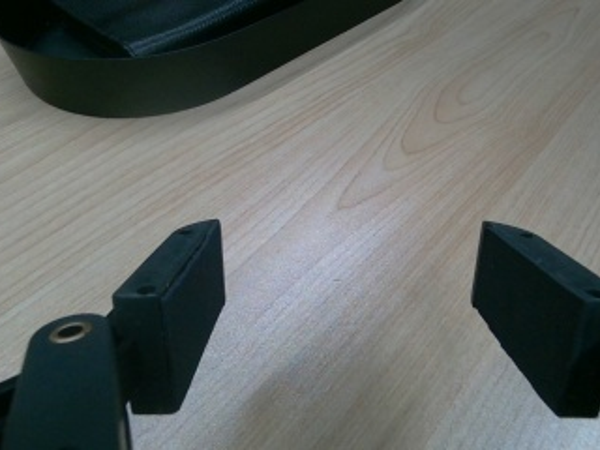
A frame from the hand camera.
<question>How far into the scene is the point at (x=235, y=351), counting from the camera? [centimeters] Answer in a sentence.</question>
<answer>In camera coordinates, the point at (x=235, y=351) has a depth of 12.8 centimeters.</answer>
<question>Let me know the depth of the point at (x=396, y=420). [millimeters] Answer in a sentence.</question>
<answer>Seen from the camera, the point at (x=396, y=420) lies at a depth of 114 millimeters.</answer>
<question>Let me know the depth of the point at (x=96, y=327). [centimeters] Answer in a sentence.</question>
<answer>In this image, the depth of the point at (x=96, y=327) is roughly 6.6 centimeters.</answer>
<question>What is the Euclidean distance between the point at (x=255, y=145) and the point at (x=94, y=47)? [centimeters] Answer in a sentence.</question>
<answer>The direct distance between the point at (x=255, y=145) and the point at (x=94, y=47) works out to 12.4 centimeters.</answer>
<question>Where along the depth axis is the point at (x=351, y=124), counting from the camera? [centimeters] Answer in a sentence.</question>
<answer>Looking through the camera, the point at (x=351, y=124) is about 19.8 centimeters away.</answer>
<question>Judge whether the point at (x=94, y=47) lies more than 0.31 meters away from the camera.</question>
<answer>no</answer>
